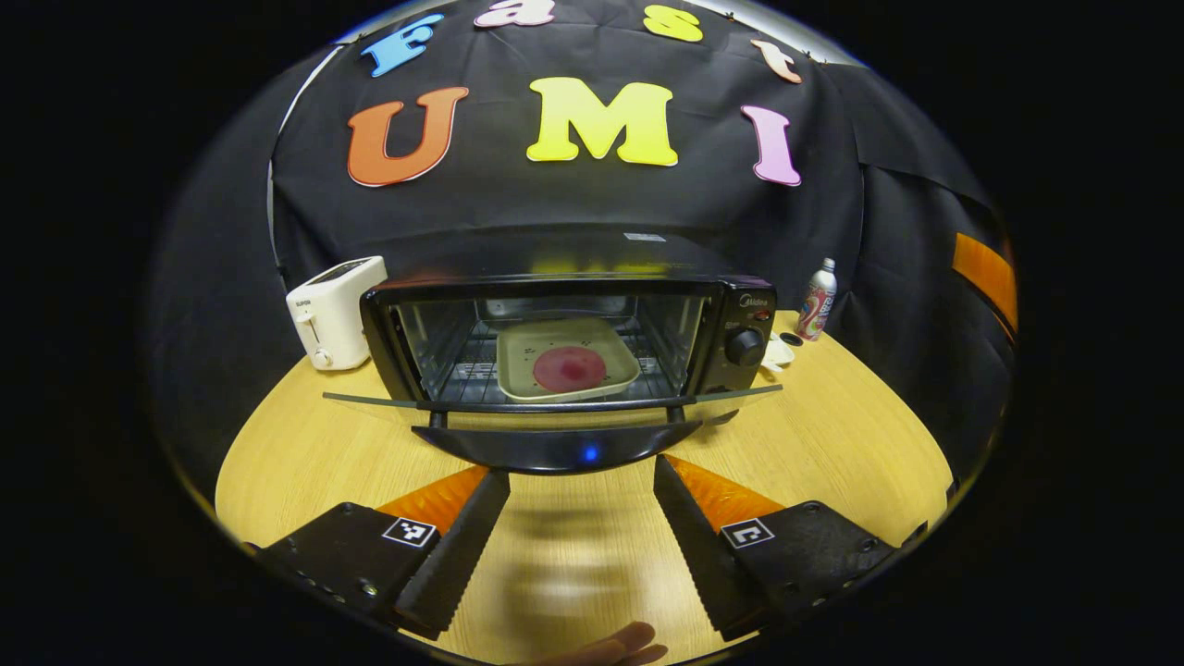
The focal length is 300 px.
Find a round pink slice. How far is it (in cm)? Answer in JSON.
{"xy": [569, 366], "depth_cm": 28.5}
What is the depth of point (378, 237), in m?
0.474
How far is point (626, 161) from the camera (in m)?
0.506
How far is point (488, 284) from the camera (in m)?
0.176
